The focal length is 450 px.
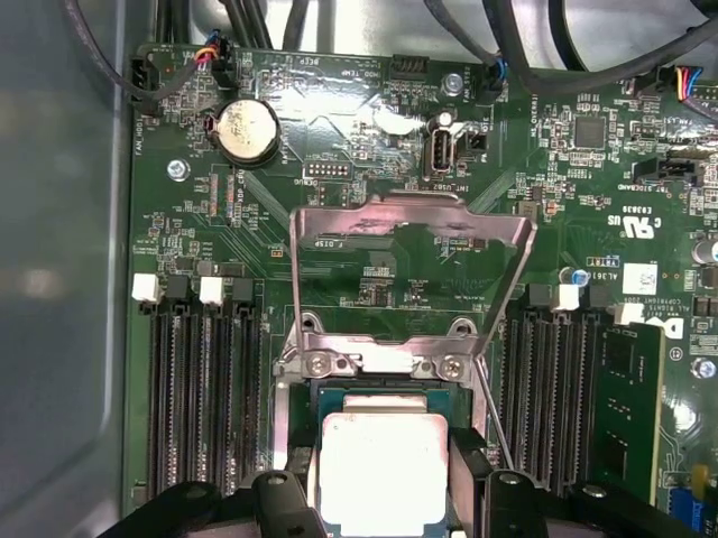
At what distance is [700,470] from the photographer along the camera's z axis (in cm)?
15.9

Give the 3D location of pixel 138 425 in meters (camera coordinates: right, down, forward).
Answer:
(-0.077, 0.053, 0.155)

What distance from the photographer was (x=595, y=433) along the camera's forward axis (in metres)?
0.158

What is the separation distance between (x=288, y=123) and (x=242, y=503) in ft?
0.393

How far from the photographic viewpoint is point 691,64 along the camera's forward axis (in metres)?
0.174

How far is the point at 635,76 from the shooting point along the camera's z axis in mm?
161

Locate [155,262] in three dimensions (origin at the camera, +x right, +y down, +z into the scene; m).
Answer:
(-0.071, -0.004, 0.155)

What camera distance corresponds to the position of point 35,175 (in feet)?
0.357

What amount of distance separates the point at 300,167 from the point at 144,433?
0.109m

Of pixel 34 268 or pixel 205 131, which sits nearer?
pixel 34 268

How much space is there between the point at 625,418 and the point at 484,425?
0.046m

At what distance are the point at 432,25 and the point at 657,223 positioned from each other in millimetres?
115

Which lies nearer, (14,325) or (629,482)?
(14,325)

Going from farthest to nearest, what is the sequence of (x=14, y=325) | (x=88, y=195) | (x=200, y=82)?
(x=200, y=82) > (x=88, y=195) > (x=14, y=325)

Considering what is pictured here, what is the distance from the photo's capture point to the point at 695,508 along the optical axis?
15.8 cm

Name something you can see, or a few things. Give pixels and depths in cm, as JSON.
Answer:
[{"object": "cpu", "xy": [384, 450], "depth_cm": 14.2}]

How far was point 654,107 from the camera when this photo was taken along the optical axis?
164 mm

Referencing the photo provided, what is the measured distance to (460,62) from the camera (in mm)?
170
